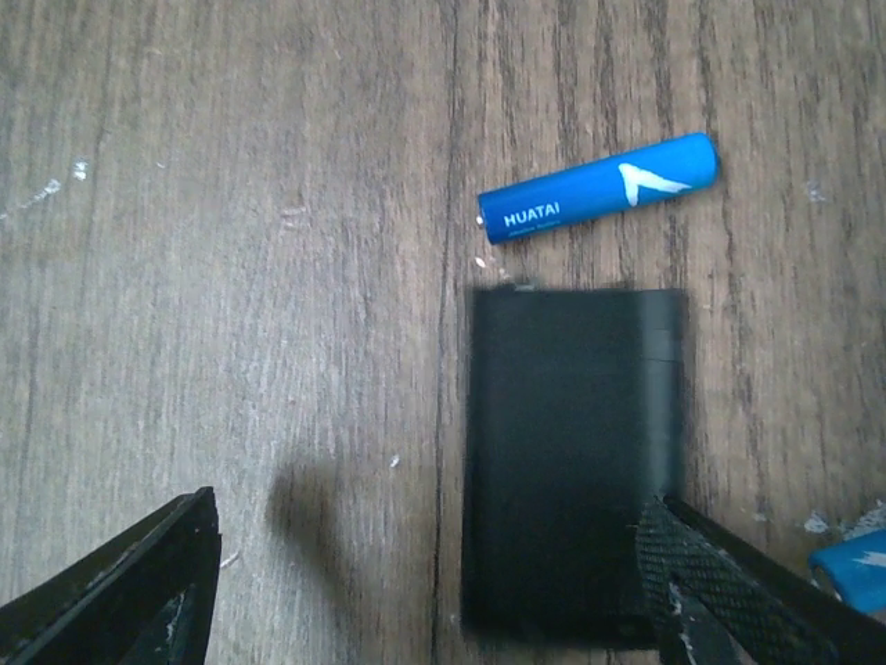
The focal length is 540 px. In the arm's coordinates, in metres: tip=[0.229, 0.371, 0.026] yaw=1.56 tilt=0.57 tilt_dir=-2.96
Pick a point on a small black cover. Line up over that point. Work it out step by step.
Small black cover: pixel (576, 370)
Going straight down, the gripper lands at: (456, 515)
Error right in the image ≈ 0.024 m
Error up in the image ≈ 0.028 m
Image right, in the arm's axes = (cos(yaw), sin(yaw)) = (cos(1.56), sin(1.56)) = (0.011, 1.000)
Image up, in the arm's axes = (-sin(yaw), cos(yaw)) = (-1.000, 0.011)
Move = error right * image right + error up * image up = 0.024 * (0.011, 1.000) + 0.028 * (-1.000, 0.011) = (-0.028, 0.024) m
New position = tip + move = (0.229, 0.371) + (-0.028, 0.024) = (0.201, 0.395) m
Length of the move = sqrt((-0.028)^2 + 0.024^2) = 0.037 m
Lined up before the move (within 0.02 m)? 0.037 >= 0.02, so no
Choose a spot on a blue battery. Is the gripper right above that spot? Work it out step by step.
Blue battery: pixel (674, 166)
Going straight down, the gripper lands at: (456, 515)
Error right in the image ≈ 0.041 m
Error up in the image ≈ 0.063 m
Image right, in the arm's axes = (cos(yaw), sin(yaw)) = (cos(1.56), sin(1.56)) = (0.011, 1.000)
Image up, in the arm's axes = (-sin(yaw), cos(yaw)) = (-1.000, 0.011)
Move = error right * image right + error up * image up = 0.041 * (0.011, 1.000) + 0.063 * (-1.000, 0.011) = (-0.063, 0.042) m
New position = tip + move = (0.229, 0.371) + (-0.063, 0.042) = (0.166, 0.413) m
Length of the move = sqrt((-0.063)^2 + 0.042^2) = 0.076 m
Lined up (within 0.02 m)? 0.076 >= 0.02, so no
